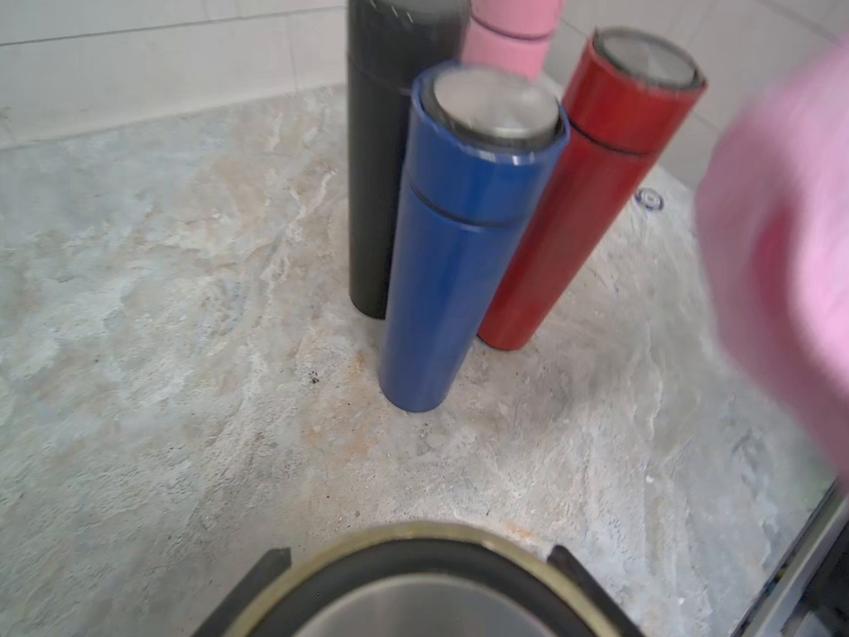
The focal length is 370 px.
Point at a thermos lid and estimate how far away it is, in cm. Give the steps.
Position in the image: (490, 105)
Opposite edges: (430, 95), (557, 121)
Span in the image = sqrt((557 - 430)^2 + (121 - 95)^2) = 130 px
True span ≈ 5.0 cm
Distance = focal length * true span / span in the image = 370 * 5.0 / 130 = 14.2 cm
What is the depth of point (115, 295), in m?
0.33
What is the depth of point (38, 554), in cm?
23.4
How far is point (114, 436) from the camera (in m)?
0.27
